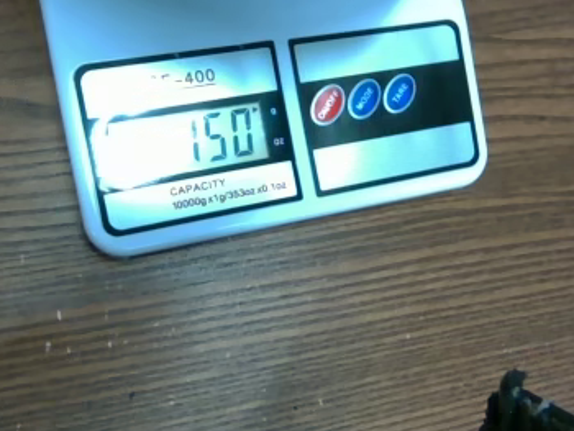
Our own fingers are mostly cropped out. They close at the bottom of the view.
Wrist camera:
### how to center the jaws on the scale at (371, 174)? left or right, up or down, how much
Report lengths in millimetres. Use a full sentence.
To face the scale at (371, 174) head-on, the hand should translate 47 mm to the right and 3 mm up.

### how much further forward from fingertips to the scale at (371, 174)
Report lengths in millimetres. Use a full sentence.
Along the gripper's pointing direction, the scale at (371, 174) lies ahead of the fingertips by 111 mm.

